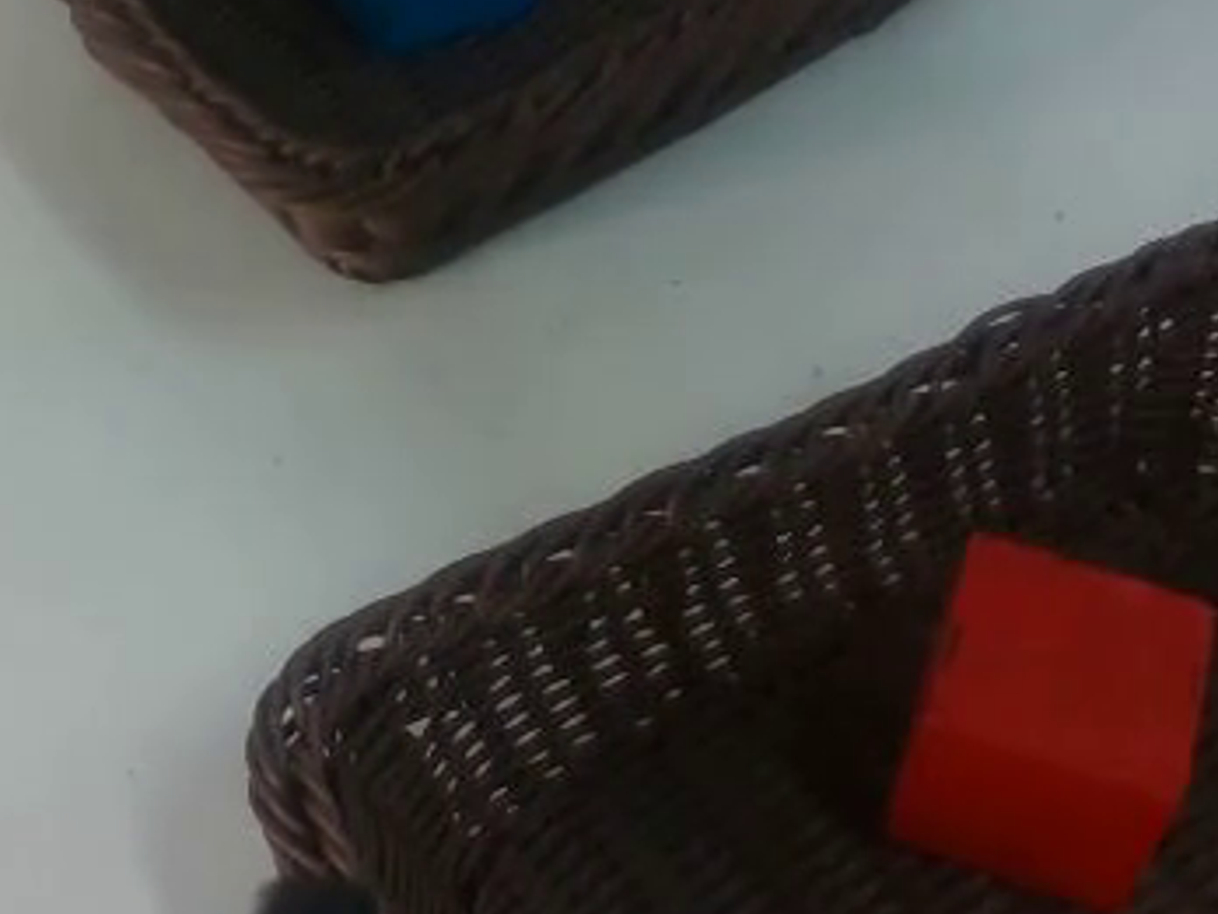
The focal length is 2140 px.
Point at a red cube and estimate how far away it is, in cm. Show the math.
Location: (1048, 758)
Endpoints: (1010, 879), (1106, 571)
Span in pixels = sqrt((1106 - 1010)^2 + (879 - 571)^2) = 323 px
Actual span: about 6.7 cm
Distance from the camera = focal length * actual span / span in pixels = 2140 * 6.7 / 323 = 44.4 cm
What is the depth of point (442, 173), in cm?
50.5
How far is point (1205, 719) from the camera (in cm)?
48.0
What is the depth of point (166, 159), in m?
0.597
